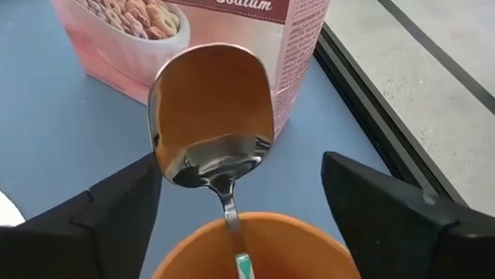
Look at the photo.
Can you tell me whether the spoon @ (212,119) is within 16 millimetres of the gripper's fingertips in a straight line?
No
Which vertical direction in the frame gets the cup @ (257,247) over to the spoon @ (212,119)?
Up
